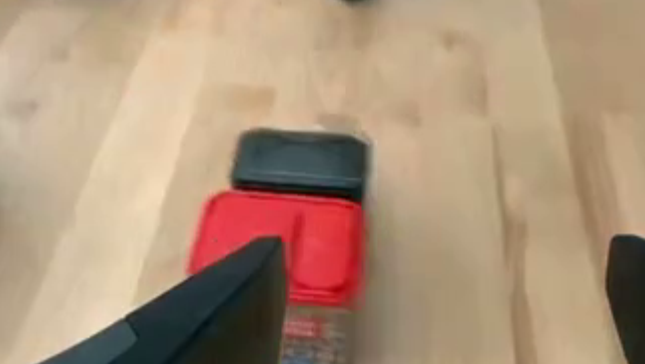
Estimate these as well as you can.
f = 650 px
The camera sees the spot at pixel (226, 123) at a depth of 40 centimeters.
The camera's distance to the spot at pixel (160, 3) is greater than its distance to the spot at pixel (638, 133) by 8 centimeters.
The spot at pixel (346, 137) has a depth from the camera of 29 centimeters.
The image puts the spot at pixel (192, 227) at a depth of 35 centimeters.
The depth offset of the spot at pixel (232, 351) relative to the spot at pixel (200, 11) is -39 centimeters.
